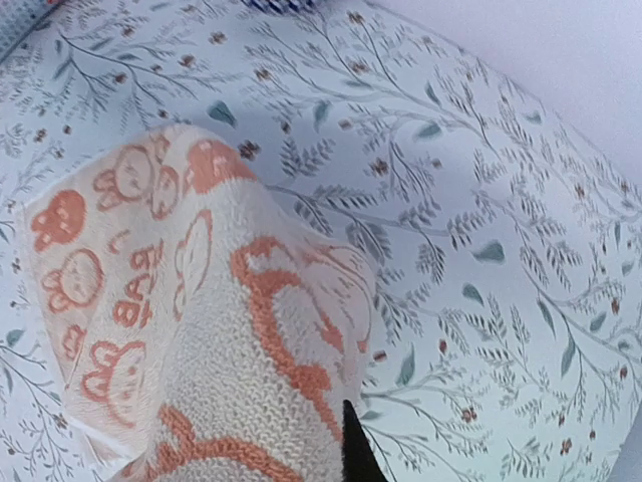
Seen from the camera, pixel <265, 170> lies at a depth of 264 millimeters.
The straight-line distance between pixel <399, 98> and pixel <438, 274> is 160 millimeters.
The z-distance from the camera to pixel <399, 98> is 289 millimeters.
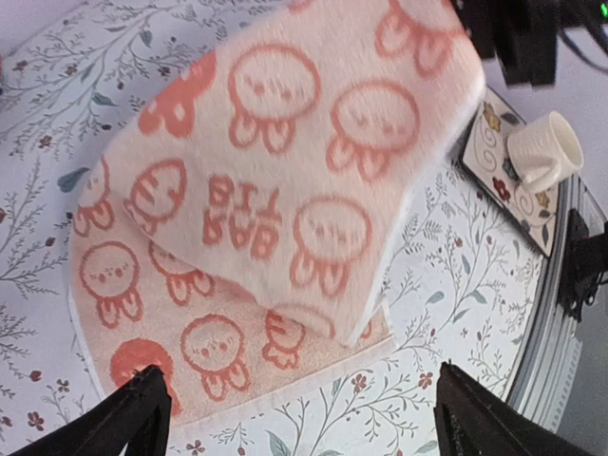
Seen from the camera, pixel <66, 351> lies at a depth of 192 millimeters.
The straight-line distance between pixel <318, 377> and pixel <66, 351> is 205 millimeters.
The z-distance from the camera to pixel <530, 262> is 367 millimeters.
